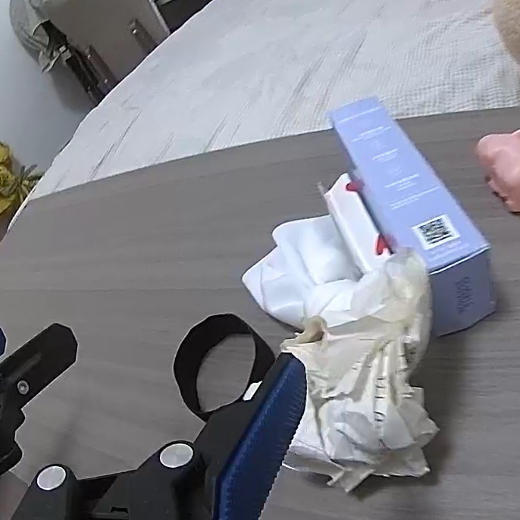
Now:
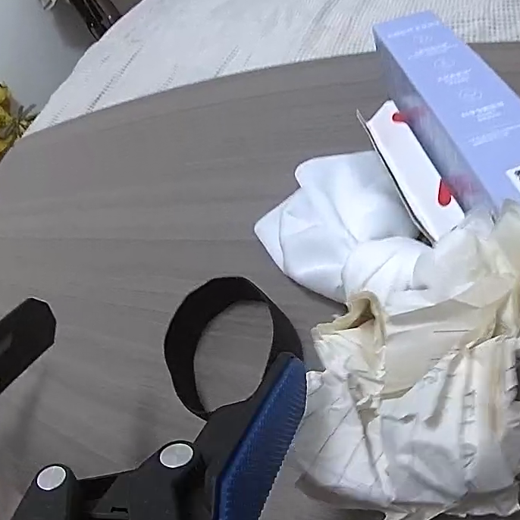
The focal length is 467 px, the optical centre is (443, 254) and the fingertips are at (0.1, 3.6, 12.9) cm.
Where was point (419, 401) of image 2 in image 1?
[346, 384]
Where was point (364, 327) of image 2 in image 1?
[318, 341]
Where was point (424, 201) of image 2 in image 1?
[366, 252]
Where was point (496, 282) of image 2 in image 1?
[404, 304]
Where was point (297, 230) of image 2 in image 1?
[273, 278]
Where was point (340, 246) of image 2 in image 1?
[303, 288]
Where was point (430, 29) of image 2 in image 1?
[372, 114]
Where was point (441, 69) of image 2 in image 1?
[376, 149]
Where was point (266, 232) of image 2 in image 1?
[251, 280]
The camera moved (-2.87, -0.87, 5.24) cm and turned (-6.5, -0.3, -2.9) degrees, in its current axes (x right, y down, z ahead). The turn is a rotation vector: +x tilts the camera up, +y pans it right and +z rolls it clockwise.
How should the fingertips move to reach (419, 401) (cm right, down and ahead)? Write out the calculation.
Same point in image 1: (346, 384)
Lens distortion: small
Without the rotation = (346, 384) rotated by (6.5, 0.3, 2.9) degrees = (346, 324)
Shift in y = 324 − 401 = -77 px
Pixels from centre = 324 − 254 = 70 px
Depth = (focal length × move down − pixels from centre × move ahead) ÷ shift = (467 × (-0.87) − 70 × 5.24) ÷ (-77) = (-406.29 − 366.8) ÷ (-77) = -773.09 ÷ (-77) = 10.0 cm
Right of the camera ≈ -0.5 cm
Down from the camera ≈ 3.3 cm
Offset = (right, down, depth) − fingertips = (-0.5, 3.3, 10.0) − (0.1, 3.6, 12.9) = (-0.6, -0.3, -2.9) cm
If I closed now, would that point be between the fingertips? maybe
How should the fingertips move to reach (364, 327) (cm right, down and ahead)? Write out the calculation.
Same point in image 1: (318, 341)
Lens distortion: too large to triangulate
Depth ≈ 12.8 cm
Right of the camera = (x − centre x) × depth ÷ focal length = (364 − 443) × 12.8 ÷ 467 = -2.2 cm
Down from the camera = (y − centre y) × depth ÷ focal length = (327 − 254) × 12.8 ÷ 467 = 2.0 cm
Offset = (right, down, depth) − fingertips = (-2.2, 2.0, 12.8) − (0.1, 3.6, 12.9) = (-2.3, -1.6, -0.1) cm
If I closed now, would that point be between the fingertips? maybe
